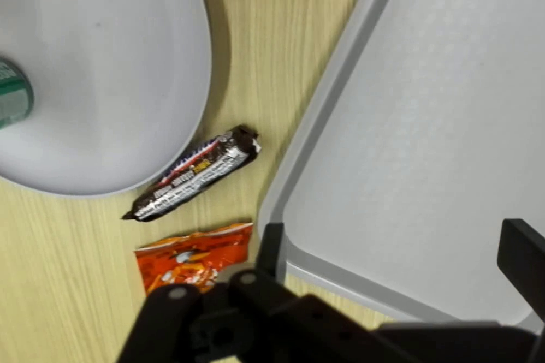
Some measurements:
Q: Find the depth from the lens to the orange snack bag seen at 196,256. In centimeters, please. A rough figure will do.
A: 35 centimeters
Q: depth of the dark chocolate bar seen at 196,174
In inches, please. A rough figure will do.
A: 13 inches
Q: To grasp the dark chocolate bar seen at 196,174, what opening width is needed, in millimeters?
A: 35 millimeters
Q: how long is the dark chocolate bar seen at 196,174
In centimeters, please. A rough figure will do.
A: 14 centimeters
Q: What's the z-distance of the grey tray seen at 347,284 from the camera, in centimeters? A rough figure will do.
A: 38 centimeters
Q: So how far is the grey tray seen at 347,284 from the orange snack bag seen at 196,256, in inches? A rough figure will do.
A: 6 inches
